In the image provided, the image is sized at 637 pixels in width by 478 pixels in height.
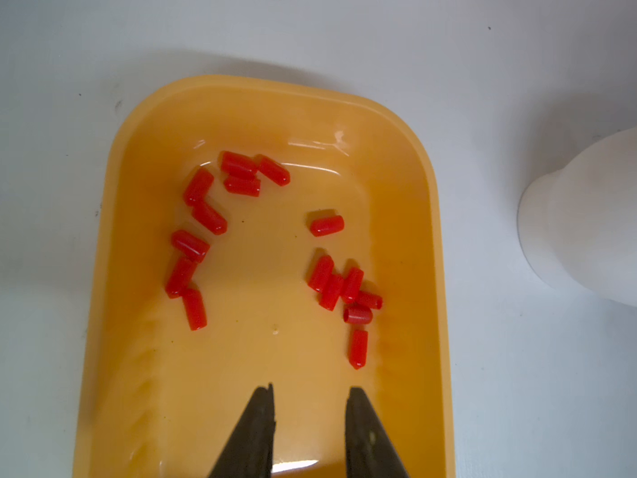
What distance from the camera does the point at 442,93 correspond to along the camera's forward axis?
26.3 centimetres

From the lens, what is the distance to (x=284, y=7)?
234mm

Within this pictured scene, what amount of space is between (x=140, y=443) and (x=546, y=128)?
15.36 inches

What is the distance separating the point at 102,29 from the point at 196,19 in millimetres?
62

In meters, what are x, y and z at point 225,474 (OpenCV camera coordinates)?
(-0.019, 0.045, 0.062)

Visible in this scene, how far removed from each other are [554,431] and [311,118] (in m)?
0.29

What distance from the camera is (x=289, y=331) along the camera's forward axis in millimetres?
201

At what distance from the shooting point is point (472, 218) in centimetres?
25.4

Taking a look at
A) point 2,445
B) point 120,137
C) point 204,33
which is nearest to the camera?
point 120,137

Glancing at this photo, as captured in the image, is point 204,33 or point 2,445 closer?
point 2,445

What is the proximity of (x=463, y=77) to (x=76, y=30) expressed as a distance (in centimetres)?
30.2

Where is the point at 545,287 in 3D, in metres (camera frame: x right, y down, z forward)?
(0.193, 0.039, 0.263)

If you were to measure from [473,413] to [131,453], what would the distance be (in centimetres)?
22.6

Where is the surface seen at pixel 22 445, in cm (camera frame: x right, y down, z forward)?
(-16.0, 10.4, 16.0)

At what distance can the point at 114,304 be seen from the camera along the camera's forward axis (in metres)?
0.13

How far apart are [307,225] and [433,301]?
0.09 meters

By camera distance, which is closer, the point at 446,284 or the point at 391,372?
the point at 391,372

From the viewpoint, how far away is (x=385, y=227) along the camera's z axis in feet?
0.68

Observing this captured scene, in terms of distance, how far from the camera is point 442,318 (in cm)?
16.5

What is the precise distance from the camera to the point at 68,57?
0.622 feet

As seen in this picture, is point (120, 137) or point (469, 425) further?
point (469, 425)

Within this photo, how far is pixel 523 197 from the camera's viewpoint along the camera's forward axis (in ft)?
0.88

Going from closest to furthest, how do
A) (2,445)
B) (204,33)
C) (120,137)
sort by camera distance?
(120,137)
(2,445)
(204,33)
